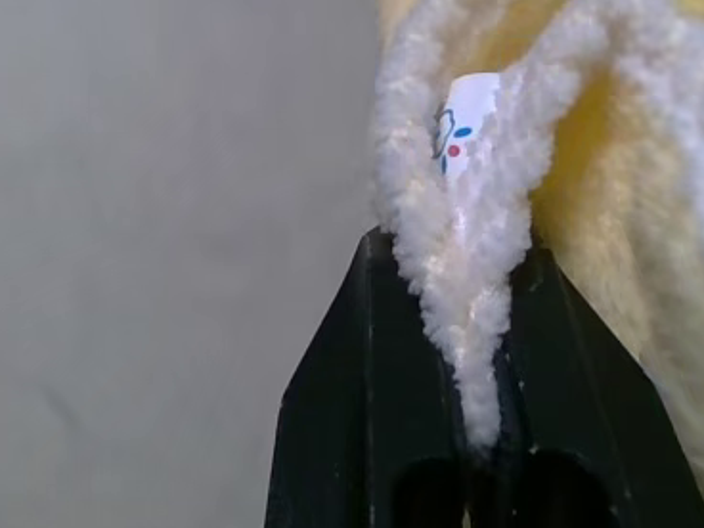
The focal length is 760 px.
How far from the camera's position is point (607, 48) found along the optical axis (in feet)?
0.244

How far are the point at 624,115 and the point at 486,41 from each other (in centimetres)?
2.0

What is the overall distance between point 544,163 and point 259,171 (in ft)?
0.291

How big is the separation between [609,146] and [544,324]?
0.022 meters

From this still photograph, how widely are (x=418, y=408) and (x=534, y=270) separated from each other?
17mm

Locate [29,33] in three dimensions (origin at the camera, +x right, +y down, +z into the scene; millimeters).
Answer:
(-68, -49, 156)

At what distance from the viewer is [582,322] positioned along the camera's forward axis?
6.7cm

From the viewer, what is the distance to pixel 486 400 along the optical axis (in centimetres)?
6.6

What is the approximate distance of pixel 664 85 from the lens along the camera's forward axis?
0.235ft

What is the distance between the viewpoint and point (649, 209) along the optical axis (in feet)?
0.240

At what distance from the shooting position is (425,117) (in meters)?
0.081

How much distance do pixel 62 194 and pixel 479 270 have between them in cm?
10.3

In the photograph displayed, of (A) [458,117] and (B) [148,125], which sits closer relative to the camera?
(A) [458,117]

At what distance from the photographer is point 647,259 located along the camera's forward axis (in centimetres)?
7.5

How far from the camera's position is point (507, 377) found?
0.214 ft

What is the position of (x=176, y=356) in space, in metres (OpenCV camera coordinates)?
(-0.031, 0.016, 0.138)

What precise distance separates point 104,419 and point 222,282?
0.031 m

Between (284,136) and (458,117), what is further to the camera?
(284,136)

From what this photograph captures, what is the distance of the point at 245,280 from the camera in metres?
0.144

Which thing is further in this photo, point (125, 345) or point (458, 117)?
point (125, 345)

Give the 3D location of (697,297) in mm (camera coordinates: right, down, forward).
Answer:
(32, 3, 70)
